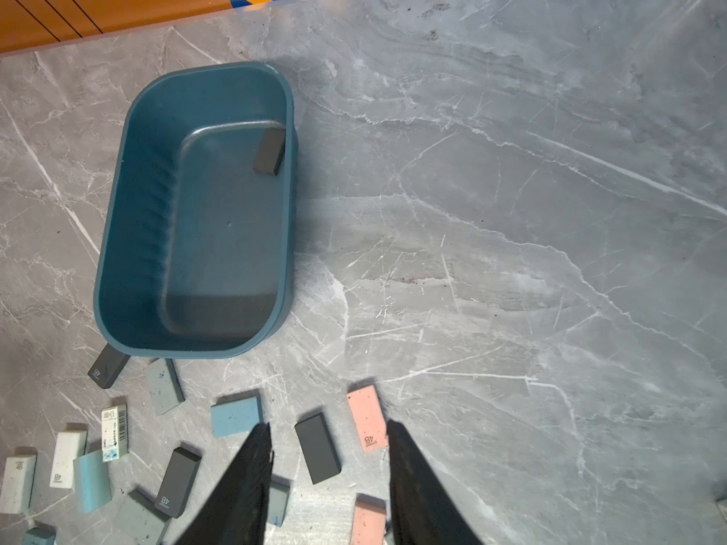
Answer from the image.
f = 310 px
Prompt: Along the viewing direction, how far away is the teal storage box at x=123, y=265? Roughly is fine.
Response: 26 centimetres.

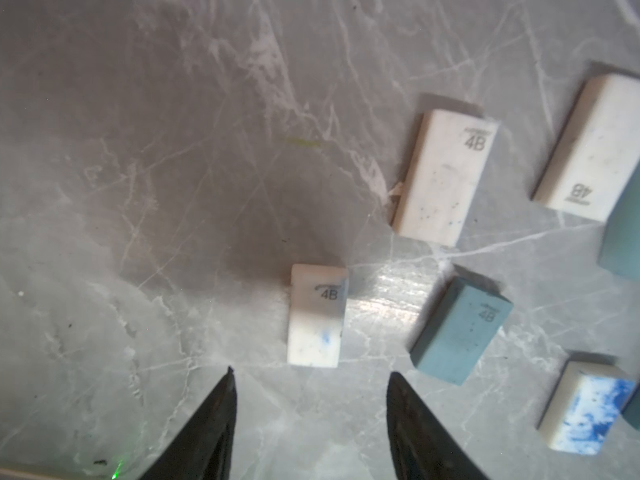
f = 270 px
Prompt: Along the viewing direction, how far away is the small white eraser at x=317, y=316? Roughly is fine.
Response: 12 centimetres.

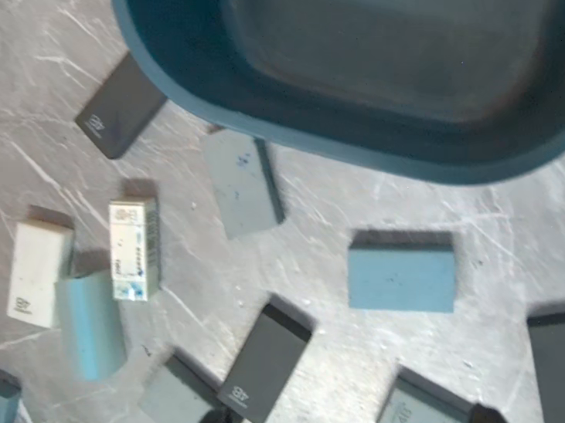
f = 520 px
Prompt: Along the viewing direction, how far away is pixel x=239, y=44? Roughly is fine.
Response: 22 centimetres.

